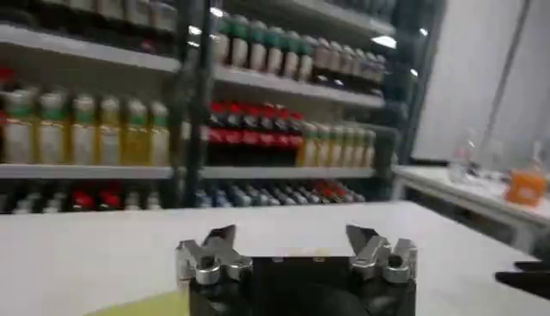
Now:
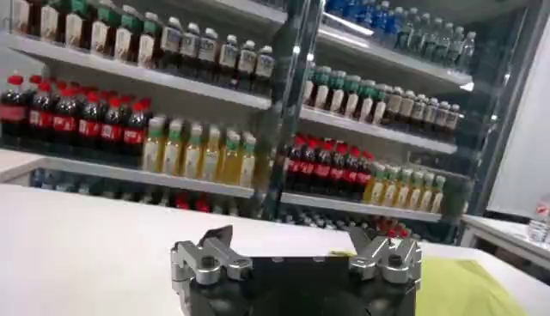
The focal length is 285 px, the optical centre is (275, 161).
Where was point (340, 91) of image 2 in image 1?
[259, 45]
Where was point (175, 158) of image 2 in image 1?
[60, 142]
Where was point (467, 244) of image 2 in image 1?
[399, 194]
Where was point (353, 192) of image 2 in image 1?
[285, 157]
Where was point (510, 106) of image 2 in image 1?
[427, 55]
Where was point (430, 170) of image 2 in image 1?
[360, 126]
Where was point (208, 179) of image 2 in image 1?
[110, 162]
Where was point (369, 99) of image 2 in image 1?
[293, 53]
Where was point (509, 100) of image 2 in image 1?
[426, 48]
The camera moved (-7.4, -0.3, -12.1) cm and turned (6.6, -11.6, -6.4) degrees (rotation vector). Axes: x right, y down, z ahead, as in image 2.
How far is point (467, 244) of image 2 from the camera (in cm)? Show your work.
Same point in image 1: (399, 194)
Lens distortion: small
Without the rotation = (399, 194) rotated by (-6.6, 11.6, 6.4) degrees = (472, 253)
Shift in y = 253 - 244 = 9 px, too small to triangulate
Depth ≈ 127.2 cm
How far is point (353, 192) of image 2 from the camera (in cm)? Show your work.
Same point in image 1: (285, 157)
Lens distortion: small
Without the rotation = (285, 157) rotated by (-6.6, 11.6, 6.4) degrees = (343, 195)
Shift in x = 343 - 353 = -10 px
Pixels from centre = 343 - 275 = 68 px
Depth = (focal length · move right - pixels from centre · move ahead) / shift = (285 · (-7.4) - 68 · (-12.1)) / (-10) = (-2109 - (-822.8)) / (-10) = -1286.2 / (-10) = 128.6 cm
